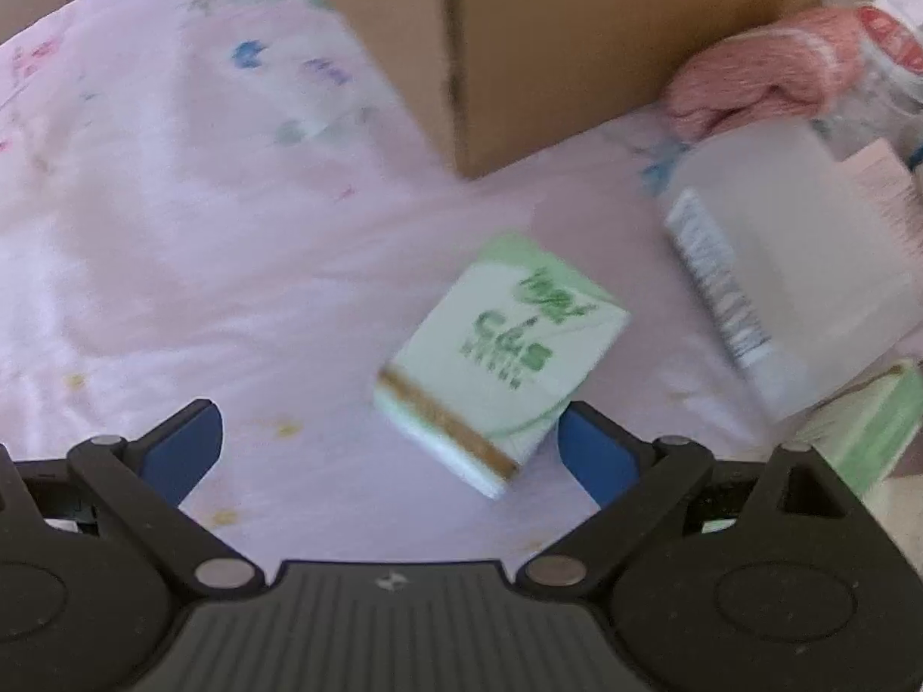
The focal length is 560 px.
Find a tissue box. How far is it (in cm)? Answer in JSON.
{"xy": [487, 374], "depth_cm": 14.3}
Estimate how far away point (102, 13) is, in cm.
27.4
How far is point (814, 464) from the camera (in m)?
0.076
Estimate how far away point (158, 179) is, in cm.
21.2
